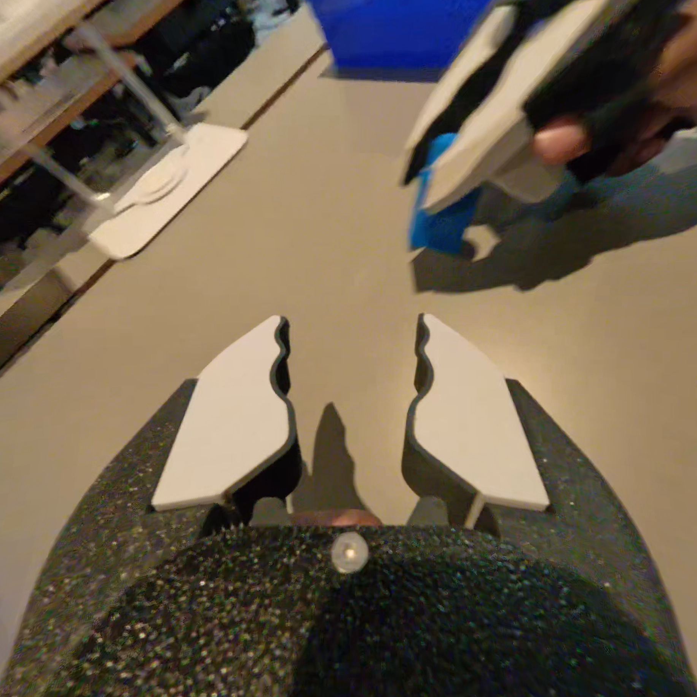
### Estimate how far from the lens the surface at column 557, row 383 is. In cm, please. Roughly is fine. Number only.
16

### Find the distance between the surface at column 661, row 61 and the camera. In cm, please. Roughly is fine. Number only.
12

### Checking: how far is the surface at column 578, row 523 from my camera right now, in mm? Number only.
58

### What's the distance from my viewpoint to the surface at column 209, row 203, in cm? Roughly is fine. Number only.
36

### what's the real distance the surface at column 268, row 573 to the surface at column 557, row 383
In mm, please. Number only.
172

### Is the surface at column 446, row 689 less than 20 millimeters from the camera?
No

